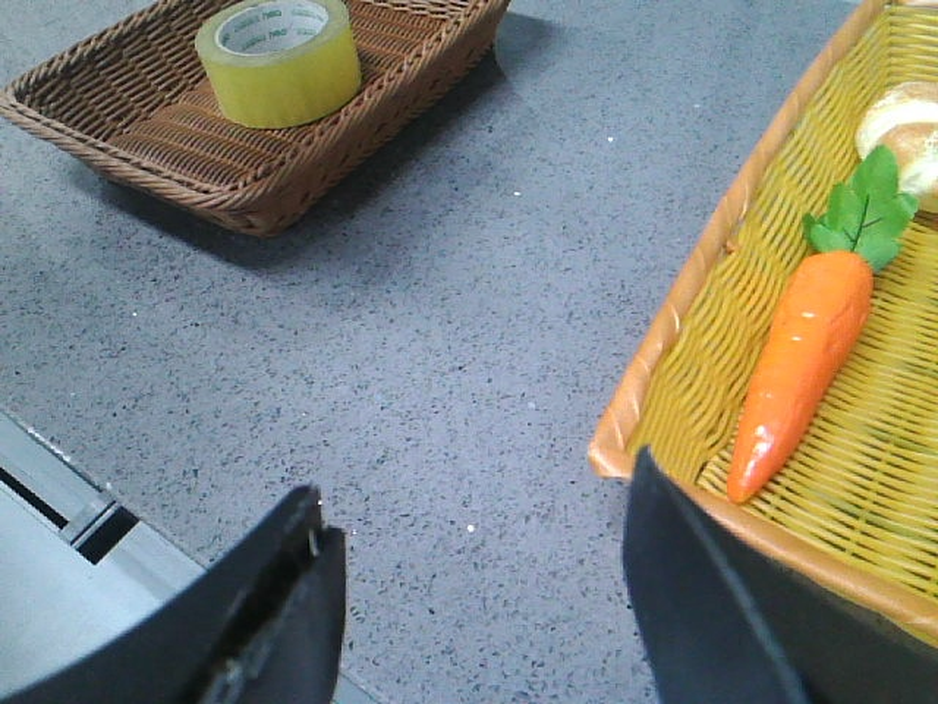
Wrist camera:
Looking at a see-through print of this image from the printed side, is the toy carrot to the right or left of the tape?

Right.

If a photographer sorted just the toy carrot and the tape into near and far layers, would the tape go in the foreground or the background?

The background.

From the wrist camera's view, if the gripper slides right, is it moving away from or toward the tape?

Away from.

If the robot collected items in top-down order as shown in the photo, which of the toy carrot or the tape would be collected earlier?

The tape.

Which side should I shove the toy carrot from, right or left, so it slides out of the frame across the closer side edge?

Left.

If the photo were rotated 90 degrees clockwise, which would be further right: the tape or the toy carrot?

The tape.

